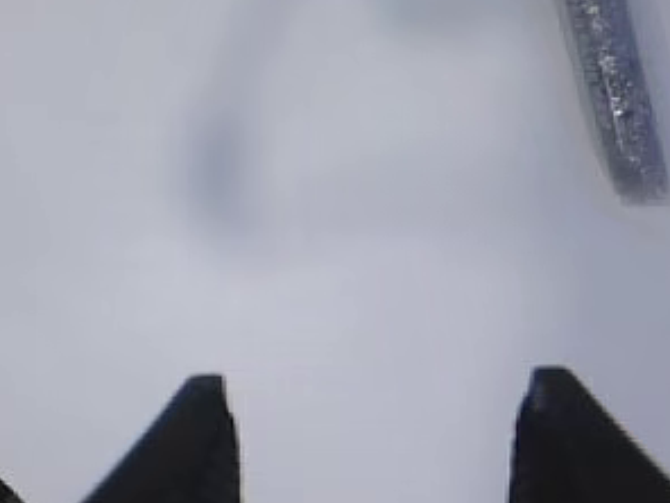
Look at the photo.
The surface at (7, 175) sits 29.7 cm from the camera.
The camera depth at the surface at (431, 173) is 29.1 cm.
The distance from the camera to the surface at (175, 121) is 29.1 cm.
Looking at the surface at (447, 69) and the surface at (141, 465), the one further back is the surface at (447, 69).
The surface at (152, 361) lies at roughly 30.7 cm from the camera.
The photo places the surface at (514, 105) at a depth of 28.5 cm.
